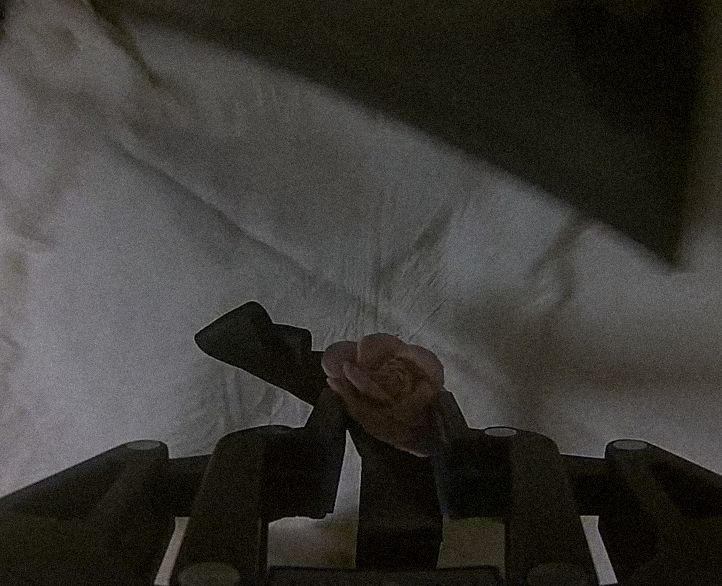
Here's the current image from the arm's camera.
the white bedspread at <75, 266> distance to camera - 0.32m.
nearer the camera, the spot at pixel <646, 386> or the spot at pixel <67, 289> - The spot at pixel <646, 386>.
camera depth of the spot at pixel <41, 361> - 0.34m.
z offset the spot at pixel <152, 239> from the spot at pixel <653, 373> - 0.08m.
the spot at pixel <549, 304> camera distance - 0.23m.
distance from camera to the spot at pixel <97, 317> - 0.30m.
